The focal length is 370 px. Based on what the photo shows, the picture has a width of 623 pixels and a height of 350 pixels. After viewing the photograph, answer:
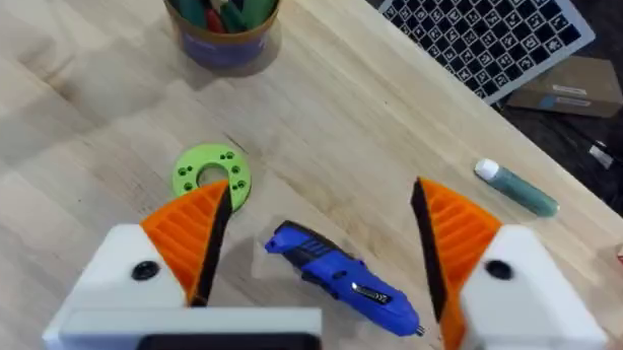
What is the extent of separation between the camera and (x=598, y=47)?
2153 mm

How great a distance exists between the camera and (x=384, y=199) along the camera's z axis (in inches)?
20.06

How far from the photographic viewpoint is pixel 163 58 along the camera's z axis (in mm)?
481

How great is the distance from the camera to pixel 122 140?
443 mm

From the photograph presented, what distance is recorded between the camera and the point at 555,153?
1.876 metres

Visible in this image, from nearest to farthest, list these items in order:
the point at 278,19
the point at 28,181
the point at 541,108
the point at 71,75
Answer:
the point at 28,181
the point at 71,75
the point at 278,19
the point at 541,108

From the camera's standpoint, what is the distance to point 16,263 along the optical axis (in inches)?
15.26

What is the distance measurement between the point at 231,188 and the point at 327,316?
0.193 meters

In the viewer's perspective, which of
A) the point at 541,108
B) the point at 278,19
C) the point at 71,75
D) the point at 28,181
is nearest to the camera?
the point at 28,181

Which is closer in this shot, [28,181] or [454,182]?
[28,181]

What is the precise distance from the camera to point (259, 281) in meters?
0.442

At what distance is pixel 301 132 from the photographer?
19.83 inches

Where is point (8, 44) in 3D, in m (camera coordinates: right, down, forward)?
(-0.358, -0.155, 0.439)

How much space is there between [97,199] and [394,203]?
0.367m

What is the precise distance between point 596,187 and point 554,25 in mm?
1053

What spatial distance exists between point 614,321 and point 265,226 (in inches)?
21.32

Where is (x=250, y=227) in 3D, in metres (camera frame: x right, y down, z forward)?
(-0.075, 0.064, 0.455)

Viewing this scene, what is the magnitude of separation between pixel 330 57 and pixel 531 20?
1.112m

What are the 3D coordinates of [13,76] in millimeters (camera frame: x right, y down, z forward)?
(-345, -114, 431)

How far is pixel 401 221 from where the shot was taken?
508mm

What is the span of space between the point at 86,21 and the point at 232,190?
286mm

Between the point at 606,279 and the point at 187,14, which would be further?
the point at 606,279

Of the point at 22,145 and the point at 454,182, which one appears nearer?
the point at 22,145
